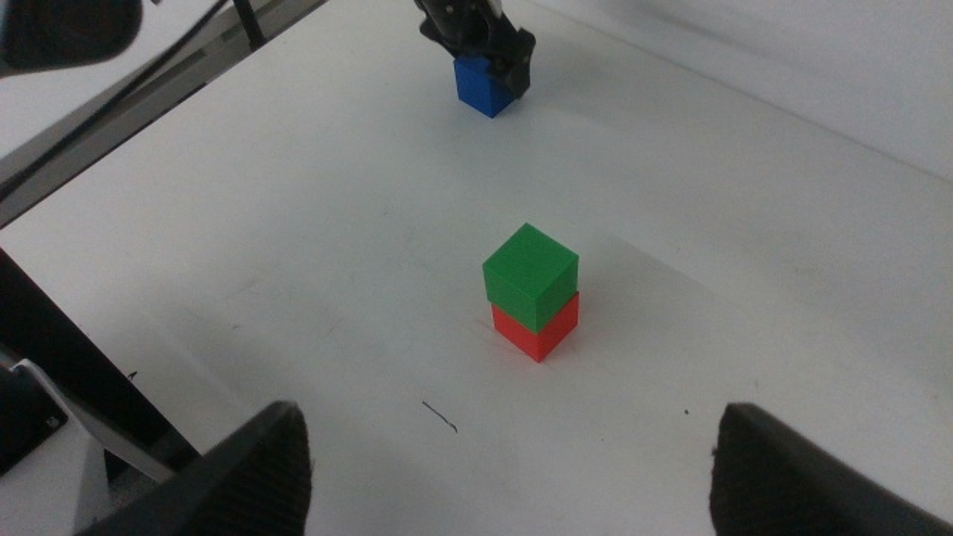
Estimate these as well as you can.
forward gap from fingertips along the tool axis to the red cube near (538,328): 353 mm
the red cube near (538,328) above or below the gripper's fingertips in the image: Above
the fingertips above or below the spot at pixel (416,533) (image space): Above
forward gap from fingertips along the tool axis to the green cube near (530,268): 346 mm
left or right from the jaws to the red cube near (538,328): Right
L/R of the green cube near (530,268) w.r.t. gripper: Right
